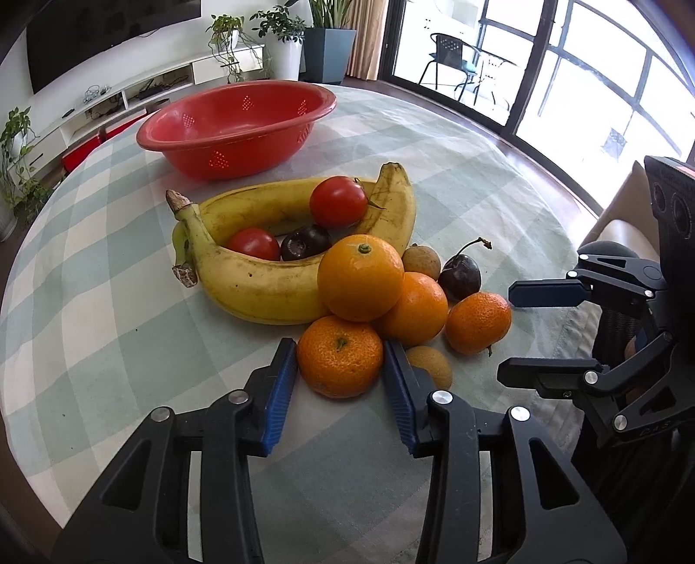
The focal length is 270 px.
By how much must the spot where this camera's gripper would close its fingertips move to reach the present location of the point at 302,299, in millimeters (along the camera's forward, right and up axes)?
(1, -18, 24)

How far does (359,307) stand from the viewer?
4.57 inches

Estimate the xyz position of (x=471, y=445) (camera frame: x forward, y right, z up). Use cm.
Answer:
(5.4, 3.5, -4.4)

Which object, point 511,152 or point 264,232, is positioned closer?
point 264,232

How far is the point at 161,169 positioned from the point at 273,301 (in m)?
0.24

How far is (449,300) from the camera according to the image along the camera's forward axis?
0.538ft

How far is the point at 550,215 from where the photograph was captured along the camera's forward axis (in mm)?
241

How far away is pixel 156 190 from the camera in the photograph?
214mm

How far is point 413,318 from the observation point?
0.13 m

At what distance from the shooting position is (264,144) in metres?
0.18

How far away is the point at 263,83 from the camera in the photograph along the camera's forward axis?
0.27 m

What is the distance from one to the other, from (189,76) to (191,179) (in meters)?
1.92

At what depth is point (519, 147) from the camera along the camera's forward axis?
5.238 feet

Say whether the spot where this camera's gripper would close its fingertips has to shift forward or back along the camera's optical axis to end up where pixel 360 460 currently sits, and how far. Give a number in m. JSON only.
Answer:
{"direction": "back", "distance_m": 0.023}

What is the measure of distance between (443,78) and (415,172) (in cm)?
273.9

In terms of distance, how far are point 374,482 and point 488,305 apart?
10.9 cm

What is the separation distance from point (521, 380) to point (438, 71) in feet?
9.72

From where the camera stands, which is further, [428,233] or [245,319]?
[428,233]

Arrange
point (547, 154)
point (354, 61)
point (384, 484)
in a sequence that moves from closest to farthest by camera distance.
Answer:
point (384, 484), point (547, 154), point (354, 61)

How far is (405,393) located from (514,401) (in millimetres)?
102

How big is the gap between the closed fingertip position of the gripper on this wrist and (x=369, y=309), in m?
0.03

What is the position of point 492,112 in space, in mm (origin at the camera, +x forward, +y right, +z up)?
(1810, 1406, 1515)

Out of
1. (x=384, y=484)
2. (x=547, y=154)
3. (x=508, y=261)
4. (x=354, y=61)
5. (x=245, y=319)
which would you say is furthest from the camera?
(x=354, y=61)

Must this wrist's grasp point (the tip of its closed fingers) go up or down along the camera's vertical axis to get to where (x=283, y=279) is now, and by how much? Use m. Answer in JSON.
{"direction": "up", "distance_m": 0.034}

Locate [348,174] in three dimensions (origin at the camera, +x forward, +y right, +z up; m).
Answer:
(0.241, 0.009, 0.098)

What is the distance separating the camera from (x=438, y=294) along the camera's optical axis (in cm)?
13.6

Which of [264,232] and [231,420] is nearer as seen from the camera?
[231,420]
